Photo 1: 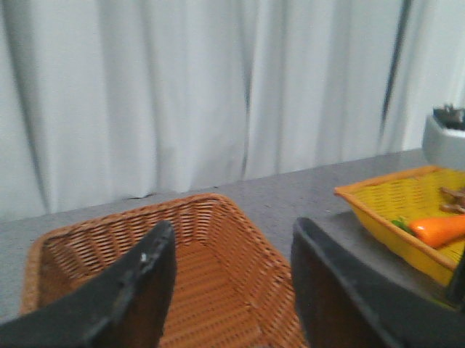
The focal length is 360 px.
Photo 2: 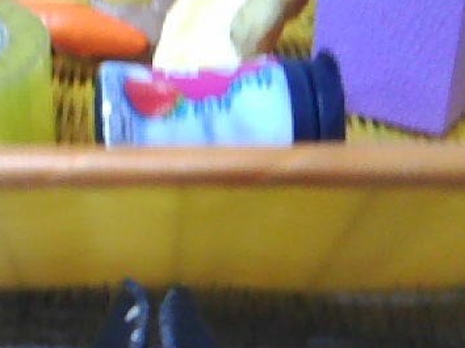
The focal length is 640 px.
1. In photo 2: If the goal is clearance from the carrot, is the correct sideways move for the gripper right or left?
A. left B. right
B.
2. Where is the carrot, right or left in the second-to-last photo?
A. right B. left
A.
